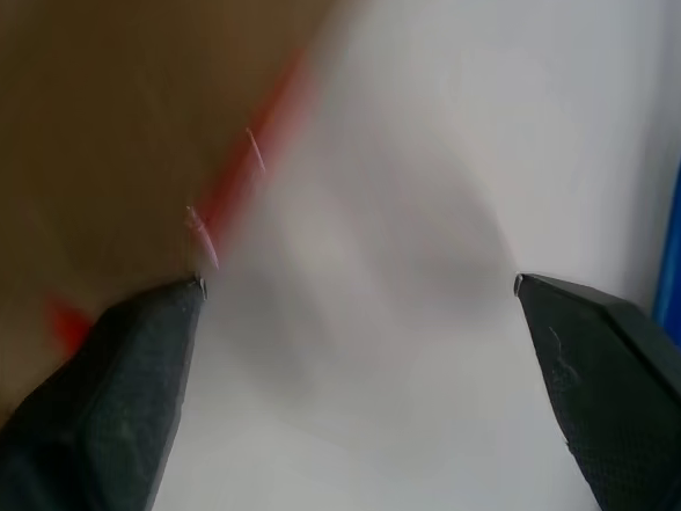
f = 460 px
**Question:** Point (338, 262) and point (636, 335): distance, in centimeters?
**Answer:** Just about 6.7cm.

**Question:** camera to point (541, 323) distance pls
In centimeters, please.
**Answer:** It's 9.2cm away.

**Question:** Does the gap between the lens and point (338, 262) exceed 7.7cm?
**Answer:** yes

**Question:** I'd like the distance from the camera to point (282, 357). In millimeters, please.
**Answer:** It's roughly 115mm from the lens.

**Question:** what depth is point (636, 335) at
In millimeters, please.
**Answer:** The camera is 67mm from point (636, 335).

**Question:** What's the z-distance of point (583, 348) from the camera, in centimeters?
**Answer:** Around 7.6cm.

